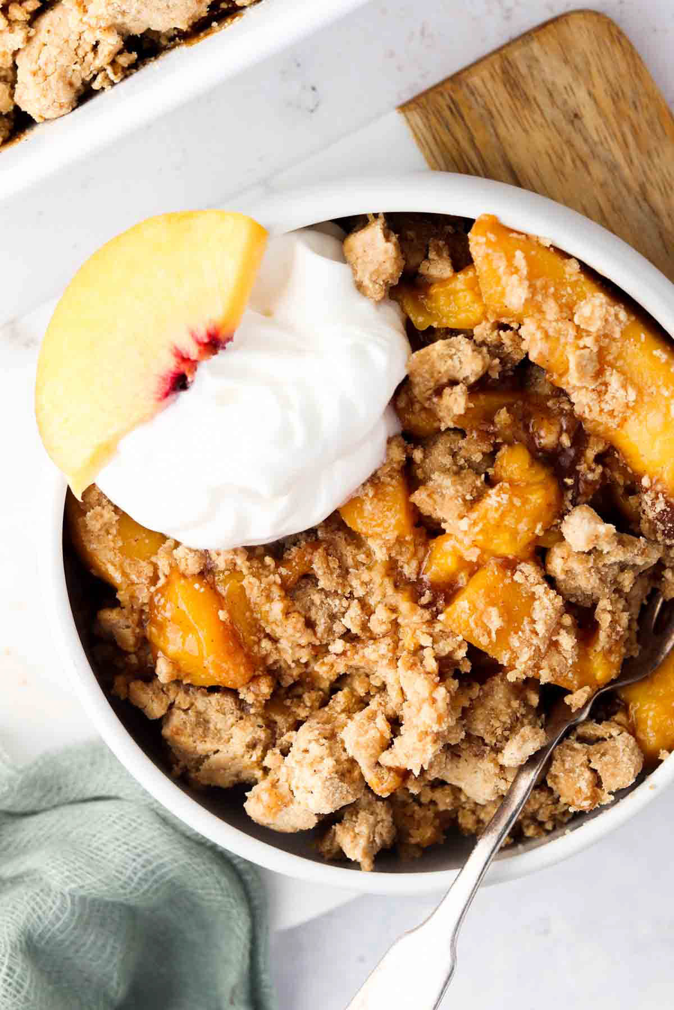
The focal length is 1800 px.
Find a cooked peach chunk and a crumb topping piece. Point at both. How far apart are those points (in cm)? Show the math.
Cooked peach chunk: pixel (499, 519), depth ≈ 38.4 cm
Crumb topping piece: pixel (374, 257), depth ≈ 38.4 cm
Difference across the image ≈ 6.2 cm
Depth difference = 38.4 − 38.4 = 0.0 cm
Total distance = √(difference across the image² + depth difference²) = √(6.2² + 0.0²) = 6.2 cm
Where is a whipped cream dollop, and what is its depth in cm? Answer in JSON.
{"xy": [272, 411], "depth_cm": 37.9}
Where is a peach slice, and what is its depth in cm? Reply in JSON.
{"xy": [139, 329], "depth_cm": 37.1}
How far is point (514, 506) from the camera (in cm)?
38.4
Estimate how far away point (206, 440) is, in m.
0.381
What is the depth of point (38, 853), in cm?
47.8
